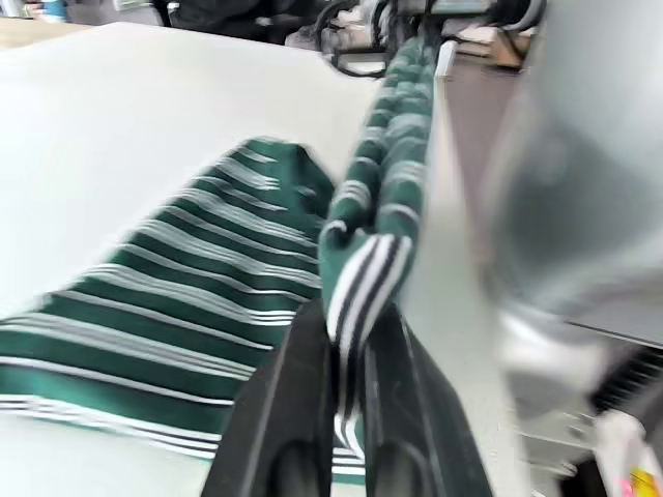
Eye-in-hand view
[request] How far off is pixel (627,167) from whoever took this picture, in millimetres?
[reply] 156 mm.
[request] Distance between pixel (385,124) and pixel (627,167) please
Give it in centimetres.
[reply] 13.6 cm.
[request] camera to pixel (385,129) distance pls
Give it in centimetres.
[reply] 10.7 cm.
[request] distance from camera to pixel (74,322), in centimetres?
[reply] 15.1 cm.
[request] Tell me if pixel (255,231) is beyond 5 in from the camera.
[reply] Yes.
